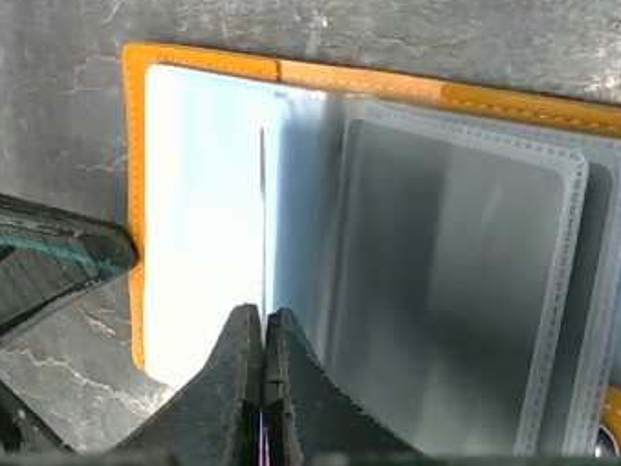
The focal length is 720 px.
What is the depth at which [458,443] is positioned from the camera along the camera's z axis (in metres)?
0.14

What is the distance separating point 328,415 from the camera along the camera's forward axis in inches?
3.56

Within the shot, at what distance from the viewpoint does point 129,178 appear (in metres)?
0.21

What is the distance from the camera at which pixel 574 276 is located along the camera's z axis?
0.12 metres

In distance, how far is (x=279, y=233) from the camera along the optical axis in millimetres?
171

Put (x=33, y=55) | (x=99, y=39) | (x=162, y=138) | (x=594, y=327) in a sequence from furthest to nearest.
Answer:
1. (x=33, y=55)
2. (x=99, y=39)
3. (x=162, y=138)
4. (x=594, y=327)

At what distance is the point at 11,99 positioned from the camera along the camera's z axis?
267 millimetres

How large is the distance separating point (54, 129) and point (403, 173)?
158 mm

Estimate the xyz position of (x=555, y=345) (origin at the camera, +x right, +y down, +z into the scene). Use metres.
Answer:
(0.040, 0.018, 0.118)

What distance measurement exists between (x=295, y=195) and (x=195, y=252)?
0.04m

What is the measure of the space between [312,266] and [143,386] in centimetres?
10.2

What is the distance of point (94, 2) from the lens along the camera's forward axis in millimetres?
222

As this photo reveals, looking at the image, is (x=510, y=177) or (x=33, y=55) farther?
(x=33, y=55)

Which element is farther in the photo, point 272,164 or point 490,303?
point 272,164

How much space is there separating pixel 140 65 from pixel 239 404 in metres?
0.14

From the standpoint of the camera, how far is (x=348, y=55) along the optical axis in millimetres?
163

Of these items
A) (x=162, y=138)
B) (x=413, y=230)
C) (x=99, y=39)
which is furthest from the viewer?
(x=99, y=39)

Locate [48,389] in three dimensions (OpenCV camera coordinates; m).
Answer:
(-0.108, 0.064, 0.289)

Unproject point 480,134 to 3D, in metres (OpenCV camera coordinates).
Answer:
(0.029, -0.017, 0.126)

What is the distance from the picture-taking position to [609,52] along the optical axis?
0.417 ft

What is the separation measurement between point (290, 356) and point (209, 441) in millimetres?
32

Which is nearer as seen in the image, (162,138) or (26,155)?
(162,138)

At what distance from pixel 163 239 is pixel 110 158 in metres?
0.05
